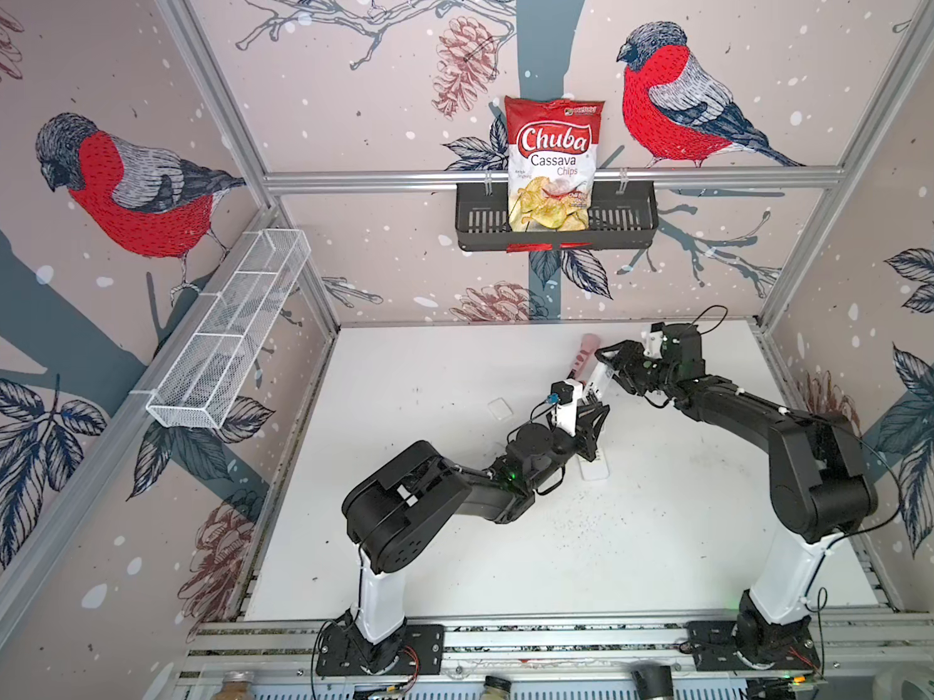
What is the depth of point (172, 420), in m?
0.67
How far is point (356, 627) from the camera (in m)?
0.63
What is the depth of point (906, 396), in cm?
80.5
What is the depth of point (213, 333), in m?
0.76
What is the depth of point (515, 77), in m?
0.84
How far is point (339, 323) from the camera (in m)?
1.27
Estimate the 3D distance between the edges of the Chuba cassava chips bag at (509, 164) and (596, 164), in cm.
16.5
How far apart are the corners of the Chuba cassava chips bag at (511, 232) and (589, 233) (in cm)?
15.8
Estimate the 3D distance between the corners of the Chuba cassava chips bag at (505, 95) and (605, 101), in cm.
18.6
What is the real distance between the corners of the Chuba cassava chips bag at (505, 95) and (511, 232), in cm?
24.0
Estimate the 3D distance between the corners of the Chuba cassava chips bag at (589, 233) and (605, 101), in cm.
23.7
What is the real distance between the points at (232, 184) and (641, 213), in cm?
82.3
